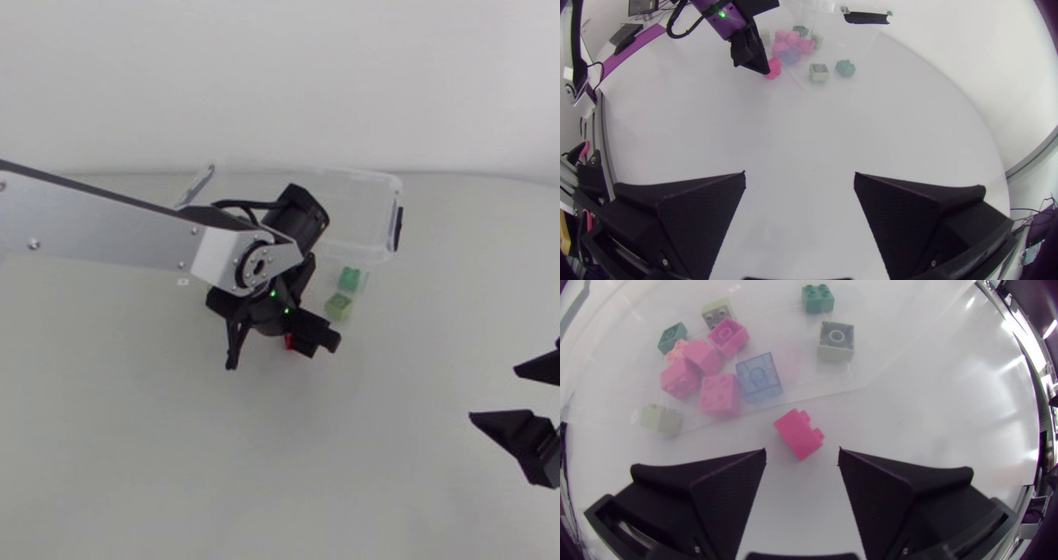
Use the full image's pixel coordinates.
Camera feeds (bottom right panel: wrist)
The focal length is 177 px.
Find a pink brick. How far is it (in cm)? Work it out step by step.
Position in the image: (799, 434)
Endpoints: (786, 414), (814, 451)
Apparent span = √((814 − 786)² + (451 − 414)²) = 46 px
True span ≈ 3.0 cm
Depth = focal length × true span / apparent span = 177 × 3.0 / 46 = 11.5 cm
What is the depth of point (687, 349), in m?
0.133
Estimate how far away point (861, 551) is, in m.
0.110
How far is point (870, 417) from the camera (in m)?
0.146
